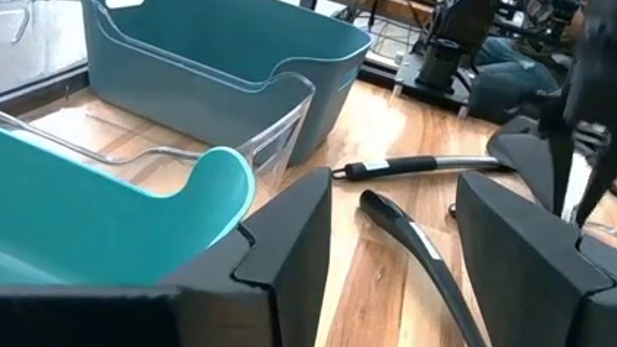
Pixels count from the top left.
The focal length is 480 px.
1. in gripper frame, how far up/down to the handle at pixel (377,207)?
Move 16.7 cm down.
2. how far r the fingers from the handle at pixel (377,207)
32.4 cm, roughly.
